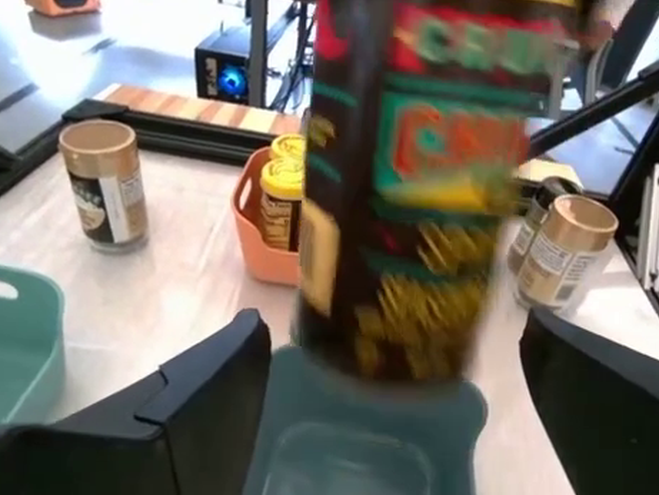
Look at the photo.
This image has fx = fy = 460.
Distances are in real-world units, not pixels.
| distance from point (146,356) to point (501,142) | 353 millimetres |
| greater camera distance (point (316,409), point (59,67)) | point (59,67) |
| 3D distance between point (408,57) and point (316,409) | 286 millimetres |
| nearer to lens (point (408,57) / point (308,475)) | point (408,57) |
